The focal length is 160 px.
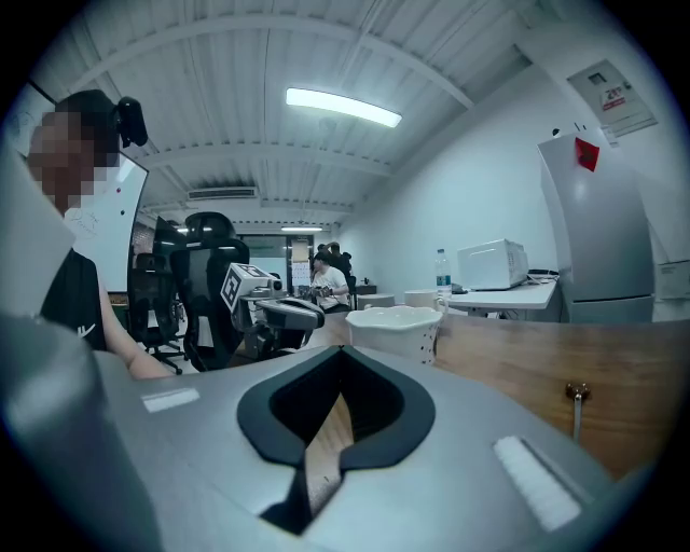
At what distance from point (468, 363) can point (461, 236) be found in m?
1.954

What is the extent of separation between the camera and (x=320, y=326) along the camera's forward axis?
21.6cm

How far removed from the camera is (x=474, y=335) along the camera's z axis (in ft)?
0.881

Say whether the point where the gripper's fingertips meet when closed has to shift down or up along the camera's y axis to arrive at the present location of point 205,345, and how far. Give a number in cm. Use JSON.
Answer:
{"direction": "down", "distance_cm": 30.3}

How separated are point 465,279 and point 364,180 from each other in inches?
118.53

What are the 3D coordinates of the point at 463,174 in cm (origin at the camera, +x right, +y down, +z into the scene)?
(138.9, -116.1, 149.4)

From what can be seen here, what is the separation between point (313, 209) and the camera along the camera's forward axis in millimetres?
3967

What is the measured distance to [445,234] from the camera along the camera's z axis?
184.3cm

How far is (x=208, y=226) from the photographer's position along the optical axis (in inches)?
24.17

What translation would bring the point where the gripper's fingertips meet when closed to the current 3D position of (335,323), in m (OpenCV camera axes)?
(-0.022, 0.115, 0.413)

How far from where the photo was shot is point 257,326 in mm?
226

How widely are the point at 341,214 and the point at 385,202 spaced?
5.624 feet

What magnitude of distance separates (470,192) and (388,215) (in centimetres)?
157.1

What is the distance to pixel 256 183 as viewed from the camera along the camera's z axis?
287.4 centimetres

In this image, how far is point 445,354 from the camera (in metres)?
0.224

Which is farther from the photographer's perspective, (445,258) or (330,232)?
(330,232)

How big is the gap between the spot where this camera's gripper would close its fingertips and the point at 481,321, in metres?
0.437

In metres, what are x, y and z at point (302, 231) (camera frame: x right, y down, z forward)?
(-1.216, -1.194, 4.515)

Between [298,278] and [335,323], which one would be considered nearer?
[335,323]

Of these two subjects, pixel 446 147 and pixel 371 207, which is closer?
pixel 446 147

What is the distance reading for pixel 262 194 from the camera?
3326 millimetres

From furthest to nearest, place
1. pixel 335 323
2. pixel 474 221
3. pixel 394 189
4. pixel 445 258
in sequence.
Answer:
pixel 394 189, pixel 474 221, pixel 445 258, pixel 335 323

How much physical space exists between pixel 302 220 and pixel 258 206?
1380 millimetres

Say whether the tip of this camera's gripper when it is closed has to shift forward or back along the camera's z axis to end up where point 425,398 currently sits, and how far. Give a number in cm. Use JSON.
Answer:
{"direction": "back", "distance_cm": 5.4}

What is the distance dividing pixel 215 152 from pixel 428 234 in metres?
3.377

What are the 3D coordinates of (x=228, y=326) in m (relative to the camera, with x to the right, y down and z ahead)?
(-0.548, 0.250, 0.650)

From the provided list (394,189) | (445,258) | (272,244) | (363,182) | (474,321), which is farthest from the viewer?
(272,244)
